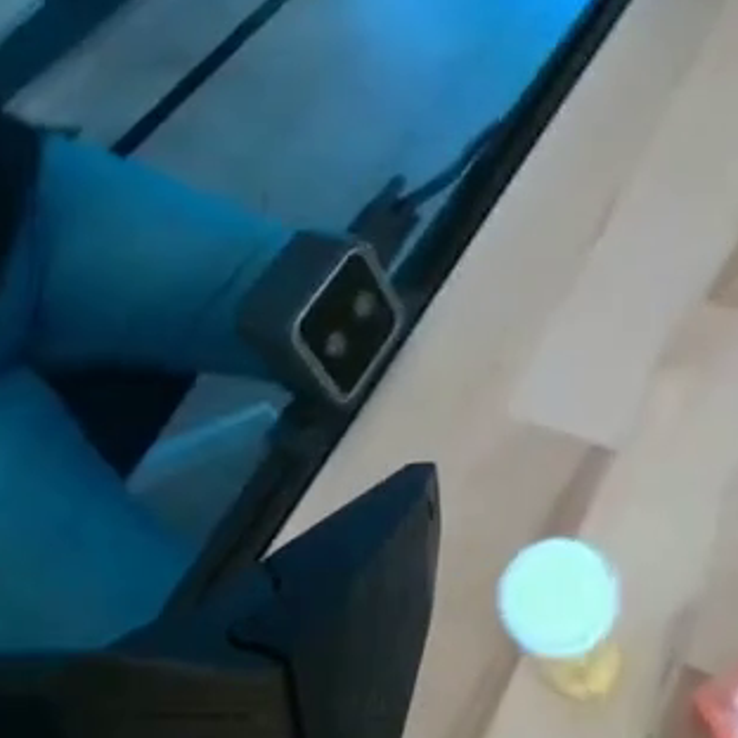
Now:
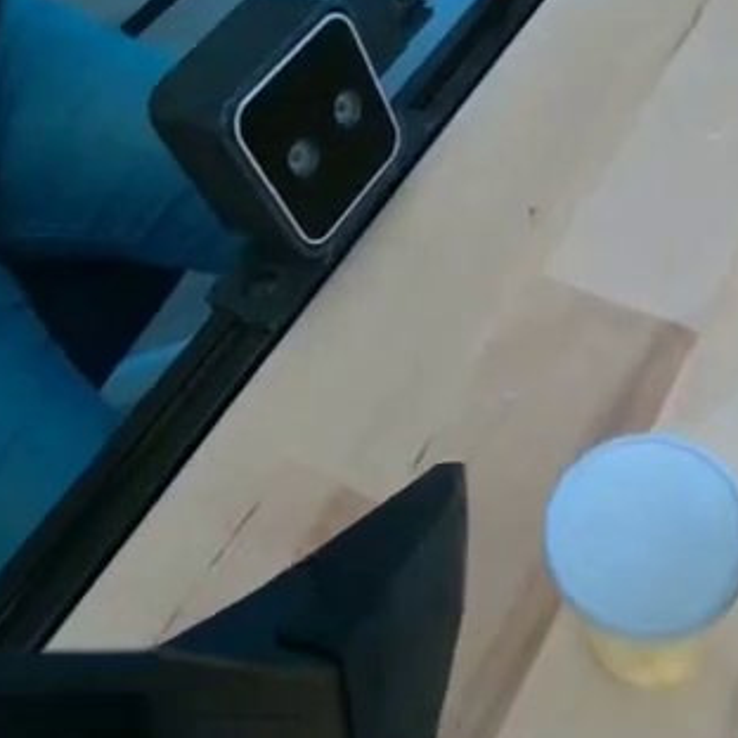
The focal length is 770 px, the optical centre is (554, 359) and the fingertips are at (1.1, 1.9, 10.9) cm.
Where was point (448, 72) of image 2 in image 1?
[434, 257]
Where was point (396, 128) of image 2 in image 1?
[397, 309]
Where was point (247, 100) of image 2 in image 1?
[301, 316]
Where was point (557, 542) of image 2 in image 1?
[506, 604]
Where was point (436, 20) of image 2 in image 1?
[422, 221]
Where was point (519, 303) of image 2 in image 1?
[488, 437]
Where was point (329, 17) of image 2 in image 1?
[350, 252]
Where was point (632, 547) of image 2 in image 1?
[550, 608]
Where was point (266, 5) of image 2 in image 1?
[307, 244]
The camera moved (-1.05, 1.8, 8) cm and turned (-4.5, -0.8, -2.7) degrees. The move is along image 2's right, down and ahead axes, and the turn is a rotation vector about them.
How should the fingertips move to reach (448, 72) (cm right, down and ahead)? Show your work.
Same point in image 1: (434, 257)
Lens distortion: small
Corrected for the turn = (434, 257) rotated by (4.5, 0.8, 2.7) degrees = (450, 190)
Disparity in y = 190 - 72 = 118 px
Pixels from centre = 190 - 359 = -169 px
Depth = (focal length × move down - pixels from centre × move ahead) / disparity = (770 × 1.8 - (-169) × 8) / 118 = (1386 - (-1352)) / 118 = 2738 / 118 = 23.2 cm
Right of the camera = (x - centre x) × depth / focal length = (448 - 554) × 23.2 / 770 = -3.2 cm
Down from the camera = (y - centre y) × depth / focal length = (72 - 359) × 23.2 / 770 = -8.6 cm
Offset = (right, down, depth) - fingertips = (-3.2, -8.6, 23.2) - (1.1, 1.9, 10.9) = (-4.3, -10.5, 12.3) cm
Would closing now pinch that exact spot? no
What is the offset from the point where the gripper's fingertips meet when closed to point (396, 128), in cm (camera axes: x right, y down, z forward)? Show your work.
Same point in image 1: (397, 309)
Lens distortion: small
Corrected for the turn = (397, 309) rotated by (4.5, 0.8, 2.7) degrees = (411, 241)
Disparity in y = 241 - 128 = 113 px
Pixels from centre = 241 - 359 = -118 px
Depth = (focal length × move down - pixels from centre × move ahead) / disparity = (770 × 1.8 - (-118) × 8) / 113 = (1386 - (-944)) / 113 = 2330 / 113 = 20.6 cm
Right of the camera = (x - centre x) × depth / focal length = (396 - 554) × 20.6 / 770 = -4.2 cm
Down from the camera = (y - centre y) × depth / focal length = (128 - 359) × 20.6 / 770 = -6.2 cm
Offset = (right, down, depth) - fingertips = (-4.2, -6.2, 20.6) - (1.1, 1.9, 10.9) = (-5.3, -8.1, 9.7) cm
Would closing now pinch that exact spot? no
